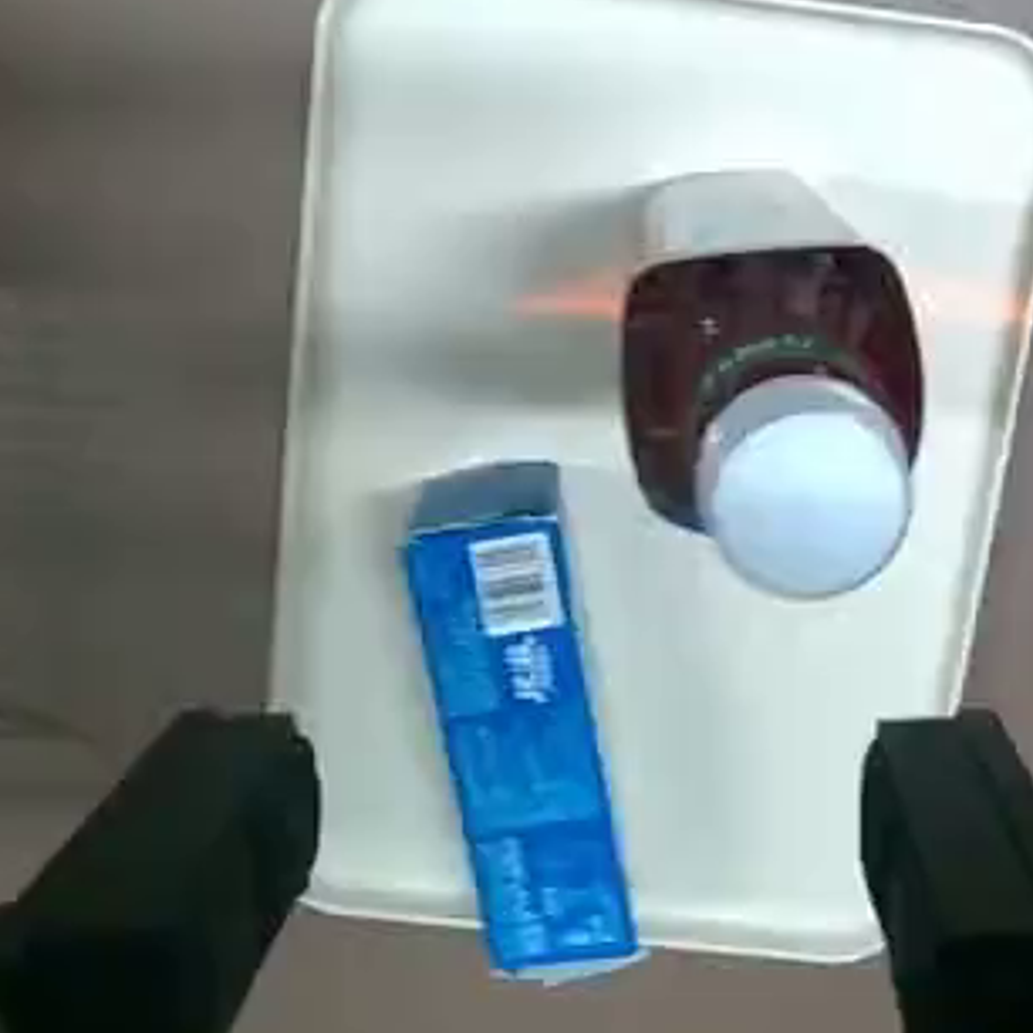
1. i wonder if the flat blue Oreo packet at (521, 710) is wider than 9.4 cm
No.
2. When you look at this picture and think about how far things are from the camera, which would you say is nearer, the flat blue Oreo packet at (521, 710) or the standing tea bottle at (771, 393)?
The standing tea bottle.
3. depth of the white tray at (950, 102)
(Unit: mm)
466 mm.
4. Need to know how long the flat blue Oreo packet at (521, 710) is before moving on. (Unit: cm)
18.6 cm.
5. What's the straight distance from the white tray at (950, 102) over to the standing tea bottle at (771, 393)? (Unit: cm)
25.1 cm.
